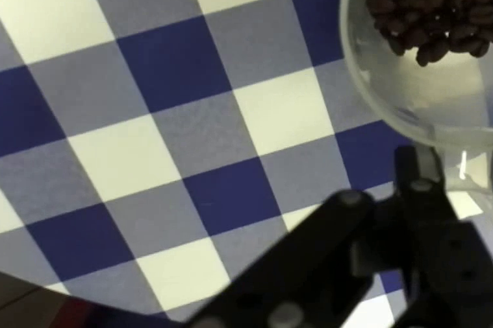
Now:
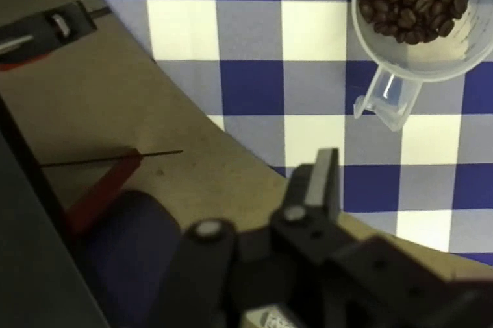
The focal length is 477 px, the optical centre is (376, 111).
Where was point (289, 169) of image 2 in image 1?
[169, 311]
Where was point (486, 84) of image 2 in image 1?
[371, 151]
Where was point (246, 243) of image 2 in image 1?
on the gripper
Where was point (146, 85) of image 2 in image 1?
hidden
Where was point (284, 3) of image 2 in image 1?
[70, 140]
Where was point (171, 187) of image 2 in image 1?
hidden
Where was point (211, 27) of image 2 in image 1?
out of view
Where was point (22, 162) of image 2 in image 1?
out of view
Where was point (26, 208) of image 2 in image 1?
out of view
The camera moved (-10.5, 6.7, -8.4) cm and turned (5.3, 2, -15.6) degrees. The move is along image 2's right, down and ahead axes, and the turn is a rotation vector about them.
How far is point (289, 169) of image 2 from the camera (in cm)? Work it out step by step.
In image 1: (169, 311)
Lens distortion: small
Without the rotation = (169, 311) rotated by (-5.3, -2, 15.6) degrees = (85, 298)
Shift in x = 85 - 289 = -204 px
Pixels from centre = 85 - 376 = -291 px
Depth = (focal length * move right - pixels from centre * move ahead) / shift = (477 * (-10.5) - (-291) * (-8.4)) / (-204) = (-5008.5 - 2444.4) / (-204) = -7452.9 / (-204) = 36.5 cm
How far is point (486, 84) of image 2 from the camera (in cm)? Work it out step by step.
In image 1: (371, 151)
Lens distortion: small
Without the rotation = (371, 151) rotated by (-5.3, -2, 15.6) degrees = (338, 190)
Shift in x = 338 - 486 = -148 px
Pixels from centre = 338 - 376 = -38 px
Depth = (focal length * move right - pixels from centre * move ahead) / shift = (477 * (-10.5) - (-38) * (-8.4)) / (-148) = (-5008.5 - 319.2) / (-148) = -5327.7 / (-148) = 36.0 cm
